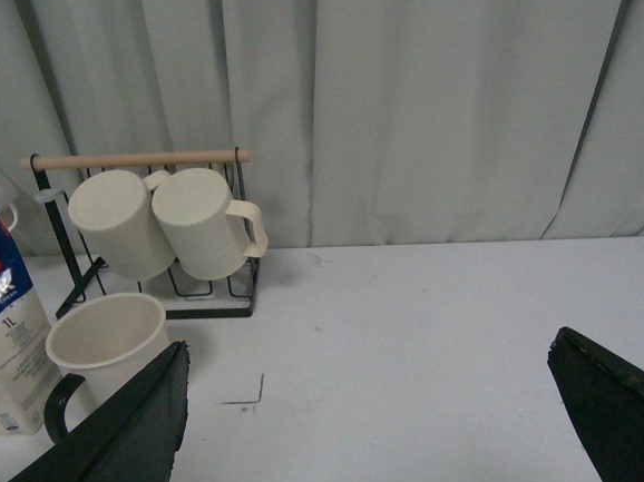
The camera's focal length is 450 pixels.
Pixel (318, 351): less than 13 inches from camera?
No
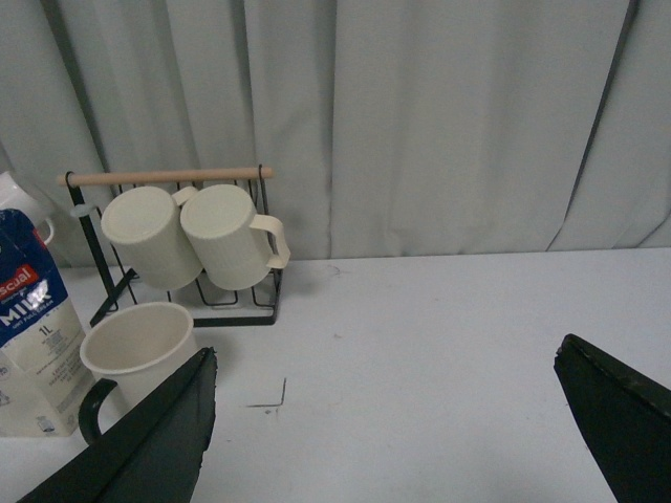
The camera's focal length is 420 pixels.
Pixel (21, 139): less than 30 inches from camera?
Yes
